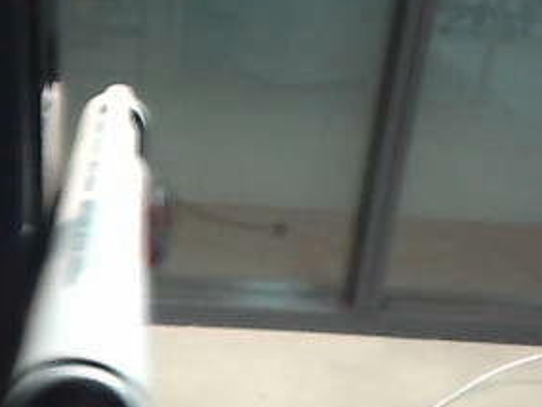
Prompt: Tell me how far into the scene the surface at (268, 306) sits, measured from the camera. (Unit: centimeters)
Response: 180.7 cm.

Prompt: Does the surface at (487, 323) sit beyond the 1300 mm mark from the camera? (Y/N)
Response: Y.

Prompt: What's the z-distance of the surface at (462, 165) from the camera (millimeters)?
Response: 1733 mm.

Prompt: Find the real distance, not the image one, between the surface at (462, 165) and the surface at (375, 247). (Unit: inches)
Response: 9.0 in.

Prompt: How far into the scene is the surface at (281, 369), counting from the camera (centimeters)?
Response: 174.3 cm.

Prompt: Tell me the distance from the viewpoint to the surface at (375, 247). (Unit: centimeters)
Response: 176.8 cm.

